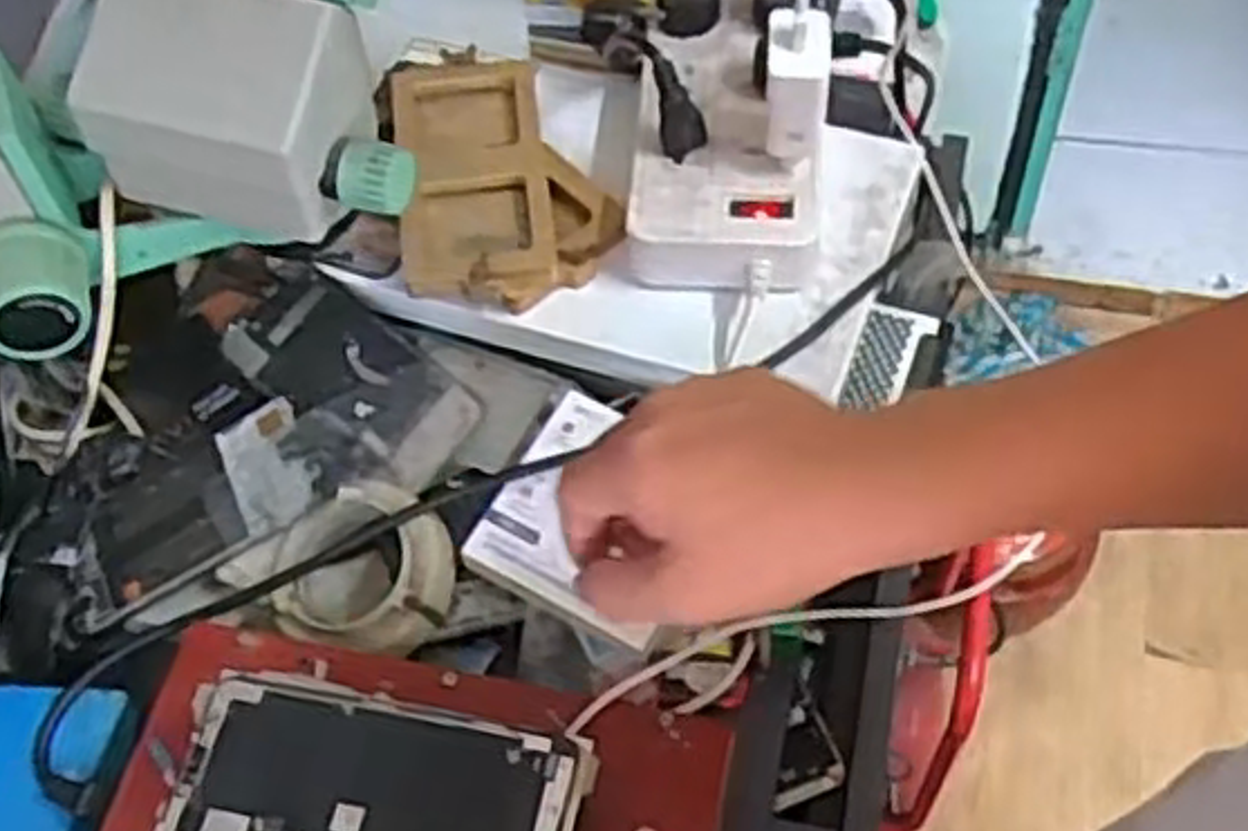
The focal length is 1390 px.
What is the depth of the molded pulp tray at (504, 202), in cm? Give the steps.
Opposite edges: (504, 60), (505, 312)
Physical span ≈ 13.9 cm
Span in the image = √((505 - 504)² + (312 - 60)²) = 252 px
Distance from the camera = focal length · physical span / span in the image = 1390 · 13.9 / 252 = 76.7 cm
